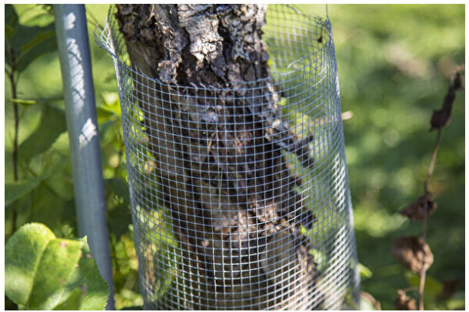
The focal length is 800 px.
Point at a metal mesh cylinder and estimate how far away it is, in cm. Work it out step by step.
Position in the image: (241, 179)
Endpoints: (250, 307), (269, 8)
Apparent span = √((269 - 250)² + (307 - 8)²) = 300 px
Physical span ≈ 23.6 cm
Distance = focal length · physical span / apparent span = 800 · 23.6 / 300 = 62.9 cm
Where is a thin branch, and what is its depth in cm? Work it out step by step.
Position in the image: (436, 123)
Endpoints: (420, 308), (457, 69)
Apparent span = √((457 - 420)² + (308 - 69)²) = 242 px
Physical span ≈ 21.2 cm
Distance = focal length · physical span / apparent span = 800 · 21.2 / 242 = 70.1 cm
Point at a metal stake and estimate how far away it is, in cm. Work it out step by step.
Position in the image: (84, 133)
Endpoints: (68, 5), (108, 309)
Apparent span = √((108 - 68)² + (309 - 5)²) = 307 px
Physical span ≈ 24.3 cm
Distance = focal length · physical span / apparent span = 800 · 24.3 / 307 = 63.3 cm
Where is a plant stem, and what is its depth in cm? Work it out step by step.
Position in the image: (16, 132)
Endpoints: (11, 48), (16, 229)
Apparent span = √((16 - 11)² + (229 - 48)²) = 181 px
Physical span ≈ 16.6 cm
Distance = focal length · physical span / apparent span = 800 · 16.6 / 181 = 73.4 cm
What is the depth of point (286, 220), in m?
0.625
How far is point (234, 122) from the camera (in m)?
0.590
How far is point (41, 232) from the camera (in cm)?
51.7
